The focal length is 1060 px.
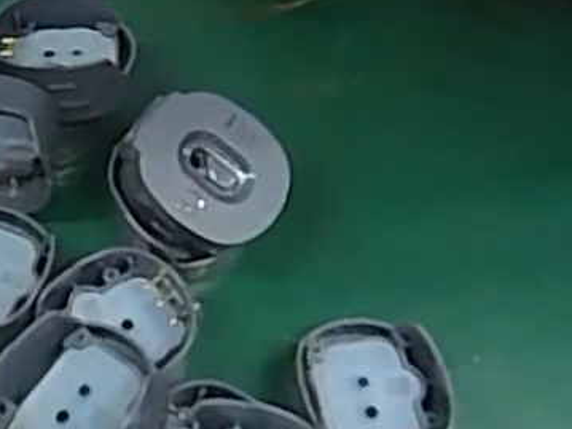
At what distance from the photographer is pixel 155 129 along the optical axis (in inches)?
7.25

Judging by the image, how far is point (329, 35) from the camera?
0.744 ft

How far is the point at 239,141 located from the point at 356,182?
3.3 cm

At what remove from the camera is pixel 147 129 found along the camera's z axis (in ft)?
0.602

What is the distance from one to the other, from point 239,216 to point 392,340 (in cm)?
3.5

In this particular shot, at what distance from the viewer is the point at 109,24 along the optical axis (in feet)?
0.671

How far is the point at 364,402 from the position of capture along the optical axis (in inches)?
7.37

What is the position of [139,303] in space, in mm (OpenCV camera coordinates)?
(-26, 16, 189)

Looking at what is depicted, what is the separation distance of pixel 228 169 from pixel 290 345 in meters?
0.035

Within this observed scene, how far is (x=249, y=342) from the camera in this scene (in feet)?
0.648

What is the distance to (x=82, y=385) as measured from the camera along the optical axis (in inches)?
6.63

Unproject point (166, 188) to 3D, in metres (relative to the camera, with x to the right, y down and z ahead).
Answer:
(-0.021, -0.004, 0.183)

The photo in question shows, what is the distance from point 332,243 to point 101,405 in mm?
61

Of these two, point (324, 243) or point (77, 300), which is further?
point (324, 243)

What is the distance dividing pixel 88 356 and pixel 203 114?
0.048m

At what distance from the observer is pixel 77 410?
16.6cm

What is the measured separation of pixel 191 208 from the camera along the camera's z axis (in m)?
0.184

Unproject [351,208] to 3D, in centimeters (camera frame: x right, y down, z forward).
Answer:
(1.2, -0.1, 21.2)

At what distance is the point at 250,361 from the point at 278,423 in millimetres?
24
